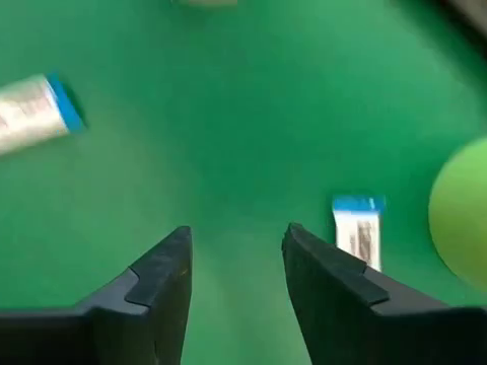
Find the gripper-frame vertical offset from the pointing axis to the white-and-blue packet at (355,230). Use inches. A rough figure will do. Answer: It's 2 in down in the gripper's frame.
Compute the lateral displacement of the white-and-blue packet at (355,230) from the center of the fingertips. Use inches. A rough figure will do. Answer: Estimate: 3 in to the right.
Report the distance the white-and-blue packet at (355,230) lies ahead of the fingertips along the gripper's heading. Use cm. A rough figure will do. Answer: Approx. 9 cm.
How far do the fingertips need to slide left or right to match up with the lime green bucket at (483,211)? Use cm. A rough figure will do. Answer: Should be 15 cm to the right.
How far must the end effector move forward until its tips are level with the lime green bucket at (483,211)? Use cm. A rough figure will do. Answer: Roughly 7 cm.
